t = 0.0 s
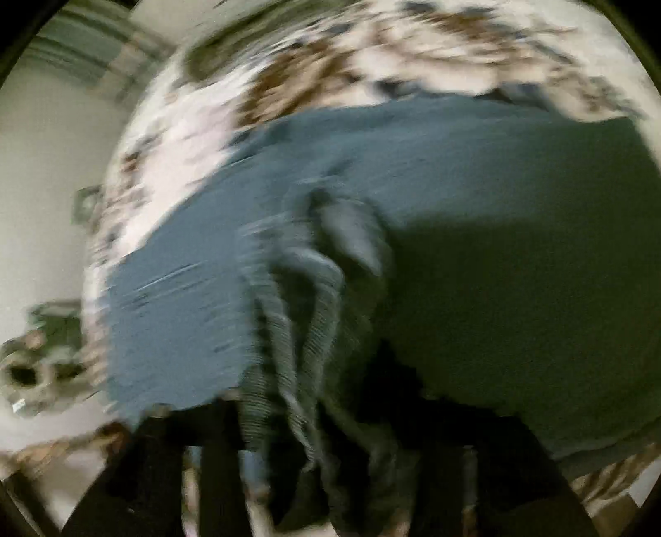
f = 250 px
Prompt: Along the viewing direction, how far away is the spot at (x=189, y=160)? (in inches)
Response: 9.7

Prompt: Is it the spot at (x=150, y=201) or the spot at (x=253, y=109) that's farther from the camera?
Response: spot at (x=150, y=201)

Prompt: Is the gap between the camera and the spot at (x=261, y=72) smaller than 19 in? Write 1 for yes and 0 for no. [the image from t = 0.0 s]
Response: 1

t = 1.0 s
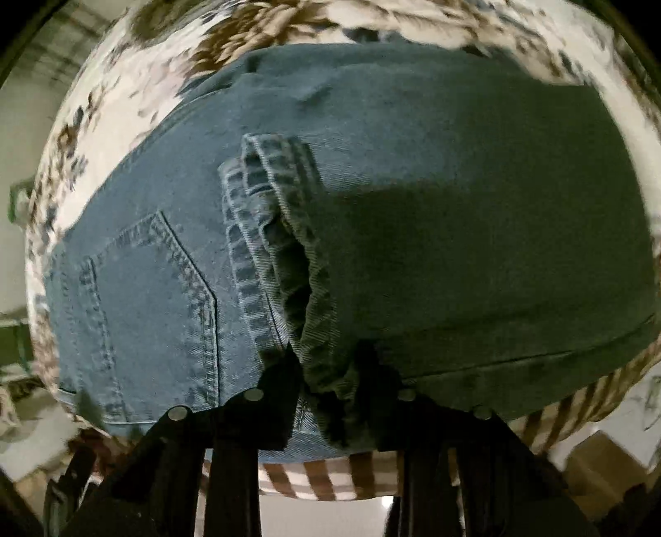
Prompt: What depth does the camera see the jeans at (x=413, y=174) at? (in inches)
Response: 4.2

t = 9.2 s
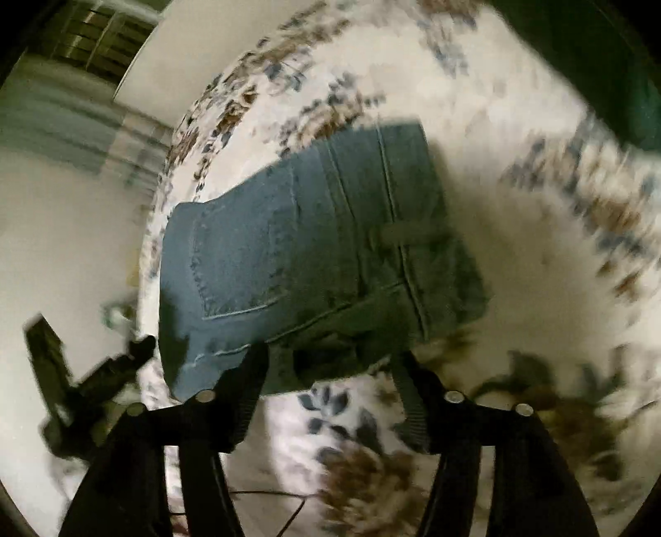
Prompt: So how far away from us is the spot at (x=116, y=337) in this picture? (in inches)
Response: 41.7

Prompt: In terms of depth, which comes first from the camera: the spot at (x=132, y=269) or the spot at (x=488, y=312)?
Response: spot at (x=488, y=312)

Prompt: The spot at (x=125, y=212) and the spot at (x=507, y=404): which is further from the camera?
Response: spot at (x=125, y=212)

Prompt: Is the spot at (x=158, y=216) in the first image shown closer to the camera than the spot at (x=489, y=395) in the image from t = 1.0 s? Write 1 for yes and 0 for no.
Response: 0

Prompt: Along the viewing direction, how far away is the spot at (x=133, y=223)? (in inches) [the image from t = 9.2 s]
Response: 57.2

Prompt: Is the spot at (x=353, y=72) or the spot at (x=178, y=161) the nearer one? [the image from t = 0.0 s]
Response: spot at (x=353, y=72)

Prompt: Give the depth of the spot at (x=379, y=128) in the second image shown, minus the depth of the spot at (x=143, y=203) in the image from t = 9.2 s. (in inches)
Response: -56.3

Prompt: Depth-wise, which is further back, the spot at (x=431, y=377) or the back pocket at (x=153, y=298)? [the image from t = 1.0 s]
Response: back pocket at (x=153, y=298)

